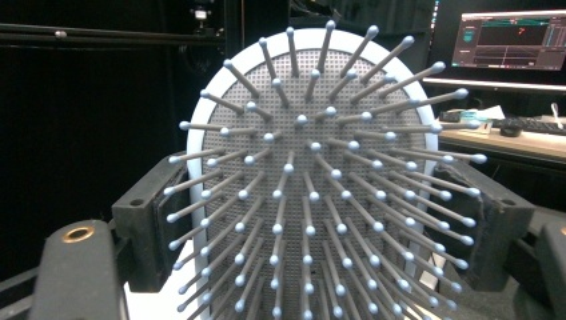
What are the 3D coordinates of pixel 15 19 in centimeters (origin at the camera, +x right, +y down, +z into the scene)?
(-72.9, -38.9, 79.1)

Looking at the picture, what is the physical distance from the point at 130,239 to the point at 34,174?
3.604 ft

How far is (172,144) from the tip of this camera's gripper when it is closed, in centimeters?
134.2

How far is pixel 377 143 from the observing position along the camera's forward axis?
0.261ft

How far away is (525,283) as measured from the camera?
67 mm

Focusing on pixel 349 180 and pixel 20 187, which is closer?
pixel 349 180

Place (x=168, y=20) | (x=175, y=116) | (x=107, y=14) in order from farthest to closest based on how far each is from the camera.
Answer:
(x=175, y=116)
(x=168, y=20)
(x=107, y=14)

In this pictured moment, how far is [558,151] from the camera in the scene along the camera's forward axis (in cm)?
83.4

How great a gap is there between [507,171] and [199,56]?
5.212 ft

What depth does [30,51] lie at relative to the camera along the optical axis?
0.83 m

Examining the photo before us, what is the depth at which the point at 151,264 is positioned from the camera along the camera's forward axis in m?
0.07

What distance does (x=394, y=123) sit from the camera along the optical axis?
0.08 m

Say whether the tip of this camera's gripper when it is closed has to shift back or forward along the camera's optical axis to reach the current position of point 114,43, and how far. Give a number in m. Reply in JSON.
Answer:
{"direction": "forward", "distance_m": 0.828}

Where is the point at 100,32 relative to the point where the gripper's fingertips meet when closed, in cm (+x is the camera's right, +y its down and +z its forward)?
(-55.9, -39.9, 76.1)

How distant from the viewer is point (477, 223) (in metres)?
0.07

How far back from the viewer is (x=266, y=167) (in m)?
0.08

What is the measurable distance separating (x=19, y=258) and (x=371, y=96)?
1.23 m

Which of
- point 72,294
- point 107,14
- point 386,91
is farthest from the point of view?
point 107,14

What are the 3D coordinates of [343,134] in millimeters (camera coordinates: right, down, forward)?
(17, -7, 80)

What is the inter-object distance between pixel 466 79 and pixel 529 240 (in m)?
1.43

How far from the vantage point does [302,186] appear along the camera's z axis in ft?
0.27

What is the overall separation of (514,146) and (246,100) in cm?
106.9

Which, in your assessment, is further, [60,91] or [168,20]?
[168,20]

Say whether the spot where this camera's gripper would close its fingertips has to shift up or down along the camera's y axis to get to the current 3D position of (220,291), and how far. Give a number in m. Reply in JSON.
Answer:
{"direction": "down", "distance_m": 0.032}

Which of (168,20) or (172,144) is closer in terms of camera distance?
(168,20)

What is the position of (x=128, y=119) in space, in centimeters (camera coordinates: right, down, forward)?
(-60.1, -16.4, 113.4)

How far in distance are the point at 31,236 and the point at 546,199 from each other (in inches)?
82.66
